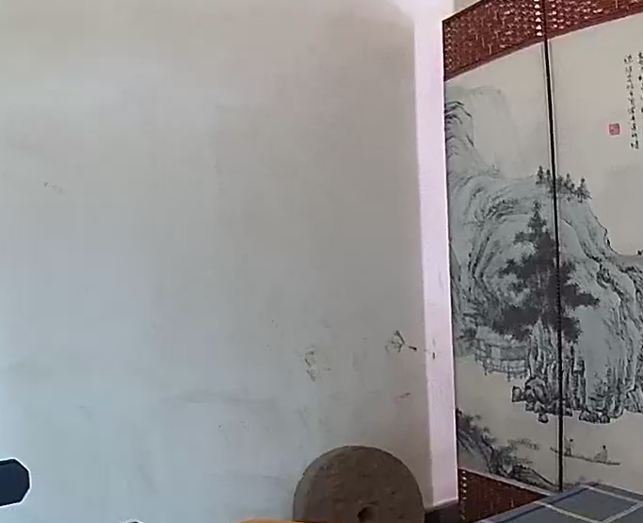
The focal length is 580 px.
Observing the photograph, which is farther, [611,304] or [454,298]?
[454,298]

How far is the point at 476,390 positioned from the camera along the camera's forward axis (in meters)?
1.872

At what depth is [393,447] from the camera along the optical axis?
1981 millimetres

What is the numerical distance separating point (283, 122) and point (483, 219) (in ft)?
2.412

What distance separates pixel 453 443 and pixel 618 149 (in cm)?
118.7

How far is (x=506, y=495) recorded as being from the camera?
5.693 feet

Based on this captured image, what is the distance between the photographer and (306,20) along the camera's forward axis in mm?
1968

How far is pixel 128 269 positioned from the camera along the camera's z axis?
1688 millimetres

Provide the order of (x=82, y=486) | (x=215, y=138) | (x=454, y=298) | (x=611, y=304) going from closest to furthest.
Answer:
(x=611, y=304) < (x=82, y=486) < (x=215, y=138) < (x=454, y=298)

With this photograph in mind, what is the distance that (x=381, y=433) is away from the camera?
6.445 feet

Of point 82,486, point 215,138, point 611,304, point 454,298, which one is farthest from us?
point 454,298

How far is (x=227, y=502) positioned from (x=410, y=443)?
0.710m

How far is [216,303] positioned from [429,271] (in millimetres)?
774

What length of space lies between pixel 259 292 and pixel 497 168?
0.843 metres

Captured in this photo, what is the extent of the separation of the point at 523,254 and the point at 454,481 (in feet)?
2.915

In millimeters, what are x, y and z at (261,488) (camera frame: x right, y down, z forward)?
(-214, 712, 1769)

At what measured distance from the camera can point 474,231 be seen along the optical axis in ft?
6.214

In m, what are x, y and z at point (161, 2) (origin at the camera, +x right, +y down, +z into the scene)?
(-0.572, -0.887, 1.769)

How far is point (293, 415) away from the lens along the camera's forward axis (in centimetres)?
184.6

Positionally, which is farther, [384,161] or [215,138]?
[384,161]

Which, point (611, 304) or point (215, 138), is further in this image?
point (215, 138)

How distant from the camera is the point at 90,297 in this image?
1.642 meters

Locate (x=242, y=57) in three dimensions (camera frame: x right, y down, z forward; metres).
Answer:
(-0.292, -0.694, 1.868)
